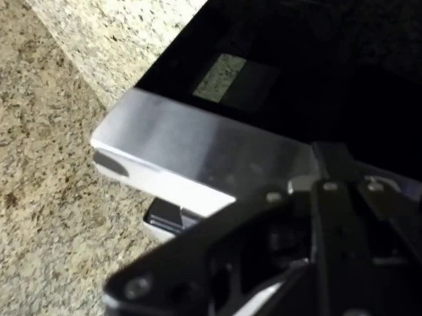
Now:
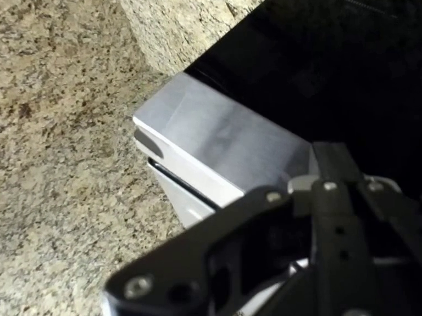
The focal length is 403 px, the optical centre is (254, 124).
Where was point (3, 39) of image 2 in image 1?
out of view
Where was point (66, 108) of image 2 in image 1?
[50, 188]
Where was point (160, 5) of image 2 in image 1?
[122, 72]
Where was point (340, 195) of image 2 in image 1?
on the gripper
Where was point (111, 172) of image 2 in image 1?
[108, 239]
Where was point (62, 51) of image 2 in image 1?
[36, 135]
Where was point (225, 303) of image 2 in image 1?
on the gripper
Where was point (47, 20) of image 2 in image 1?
[16, 109]
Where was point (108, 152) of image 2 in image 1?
[100, 221]
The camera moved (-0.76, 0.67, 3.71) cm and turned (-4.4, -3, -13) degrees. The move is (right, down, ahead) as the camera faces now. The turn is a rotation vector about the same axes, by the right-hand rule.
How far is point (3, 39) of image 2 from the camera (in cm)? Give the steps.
Match in image 1: out of view, so can't triangulate
Estimated depth ≈ 60.4 cm
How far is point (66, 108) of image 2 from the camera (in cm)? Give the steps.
Match in image 1: (50, 188)
Lens distortion: small
With the camera's turn undone = (50, 188) rotated by (4.4, 3, 13) degrees = (71, 112)
Shift in x = 71 - 66 = 5 px, too small to triangulate
Estimated depth ≈ 74.2 cm
